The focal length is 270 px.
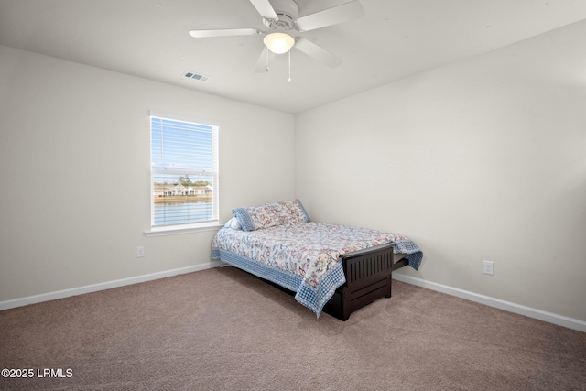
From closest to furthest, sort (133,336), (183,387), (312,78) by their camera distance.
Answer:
1. (183,387)
2. (133,336)
3. (312,78)

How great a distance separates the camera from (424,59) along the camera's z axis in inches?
108

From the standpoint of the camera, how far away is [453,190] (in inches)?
112

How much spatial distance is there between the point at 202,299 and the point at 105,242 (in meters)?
1.30

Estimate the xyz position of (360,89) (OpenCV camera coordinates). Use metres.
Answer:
(0.89, -1.40, 3.60)

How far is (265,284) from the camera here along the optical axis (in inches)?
127

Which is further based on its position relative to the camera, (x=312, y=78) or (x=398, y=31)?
(x=312, y=78)

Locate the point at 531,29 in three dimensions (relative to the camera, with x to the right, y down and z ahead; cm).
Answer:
(196, -136, 224)

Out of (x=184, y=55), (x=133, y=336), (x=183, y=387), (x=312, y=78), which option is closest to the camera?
(x=183, y=387)

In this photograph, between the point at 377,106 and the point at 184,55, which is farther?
the point at 377,106

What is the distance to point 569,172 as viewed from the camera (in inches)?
86.0

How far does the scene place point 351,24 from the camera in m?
2.17

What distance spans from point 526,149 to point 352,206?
6.45 feet

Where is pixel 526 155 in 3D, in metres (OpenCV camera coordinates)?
(2.04, -0.35, 2.39)

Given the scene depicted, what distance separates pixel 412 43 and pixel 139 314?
3434 millimetres

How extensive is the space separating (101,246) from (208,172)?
1511 millimetres

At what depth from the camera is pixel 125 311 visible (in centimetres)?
248

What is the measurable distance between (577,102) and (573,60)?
0.34 m

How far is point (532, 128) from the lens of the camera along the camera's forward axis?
236cm

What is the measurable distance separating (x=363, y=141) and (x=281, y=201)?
1.54 meters

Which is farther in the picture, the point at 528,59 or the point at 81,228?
the point at 81,228

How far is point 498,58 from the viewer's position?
2.54 m

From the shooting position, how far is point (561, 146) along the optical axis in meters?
2.22
